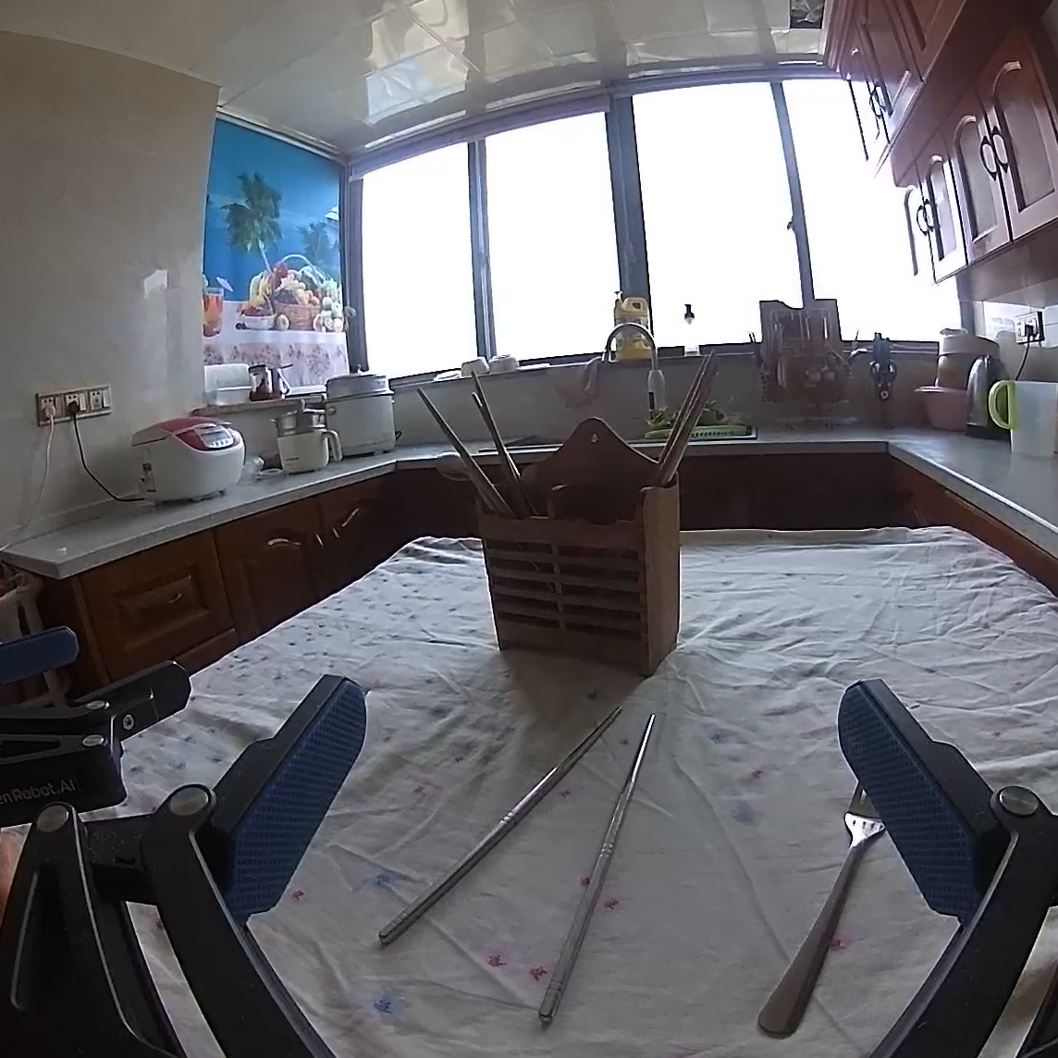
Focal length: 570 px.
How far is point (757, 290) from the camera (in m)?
1.990
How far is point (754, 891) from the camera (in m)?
0.202
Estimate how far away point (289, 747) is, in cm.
7.5
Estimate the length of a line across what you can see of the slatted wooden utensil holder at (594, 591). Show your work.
Real size ≈ 15.6 cm
Edge pixels: (491, 601), (679, 576)
Size in the image = √((679 − 491)² + (601 − 576)²) = 190 px
